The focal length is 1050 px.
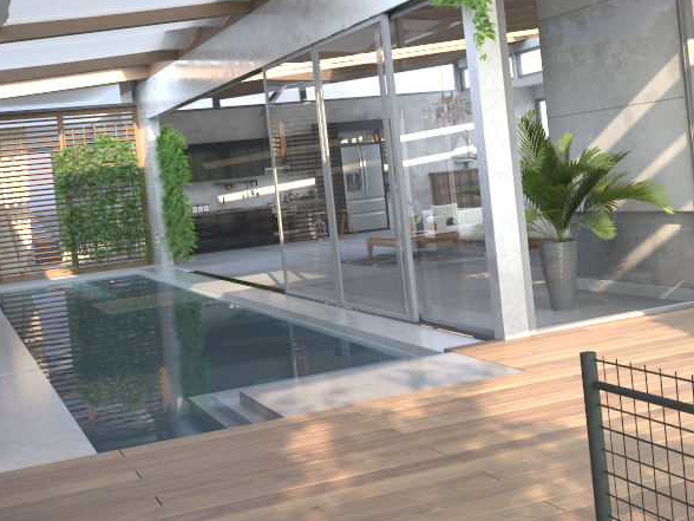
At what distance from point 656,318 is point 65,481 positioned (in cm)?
472

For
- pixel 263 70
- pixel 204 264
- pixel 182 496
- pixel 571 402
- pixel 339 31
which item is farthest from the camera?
pixel 204 264

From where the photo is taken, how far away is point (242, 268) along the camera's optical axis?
17025 millimetres

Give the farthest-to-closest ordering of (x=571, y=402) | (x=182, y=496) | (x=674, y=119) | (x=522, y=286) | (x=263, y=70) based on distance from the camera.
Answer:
(x=263, y=70)
(x=674, y=119)
(x=522, y=286)
(x=571, y=402)
(x=182, y=496)

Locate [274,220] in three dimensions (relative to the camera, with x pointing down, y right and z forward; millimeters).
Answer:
(-863, -1545, 22336)

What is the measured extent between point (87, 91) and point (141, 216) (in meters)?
2.59

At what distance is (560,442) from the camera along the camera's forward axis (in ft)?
16.2

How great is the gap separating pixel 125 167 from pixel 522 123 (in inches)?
524

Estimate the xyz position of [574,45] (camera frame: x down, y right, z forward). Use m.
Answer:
(-1.66, 1.75, 7.95)

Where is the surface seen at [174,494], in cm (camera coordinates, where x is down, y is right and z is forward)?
(104, -77, 477)

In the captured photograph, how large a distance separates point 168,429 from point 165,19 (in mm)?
7025

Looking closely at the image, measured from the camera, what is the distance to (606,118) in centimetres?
808

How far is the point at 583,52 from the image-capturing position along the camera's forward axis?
7988 mm

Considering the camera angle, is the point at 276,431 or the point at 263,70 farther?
the point at 263,70

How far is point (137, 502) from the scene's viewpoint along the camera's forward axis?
15.4 ft

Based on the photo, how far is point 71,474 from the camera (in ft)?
17.4

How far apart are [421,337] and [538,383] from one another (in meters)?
2.33

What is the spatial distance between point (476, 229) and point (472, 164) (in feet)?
1.67

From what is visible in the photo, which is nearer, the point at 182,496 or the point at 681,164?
the point at 182,496

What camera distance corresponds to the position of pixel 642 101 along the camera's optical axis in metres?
8.20

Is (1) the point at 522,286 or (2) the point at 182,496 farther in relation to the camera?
(1) the point at 522,286

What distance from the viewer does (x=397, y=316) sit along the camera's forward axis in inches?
377

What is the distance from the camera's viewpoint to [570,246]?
8006mm
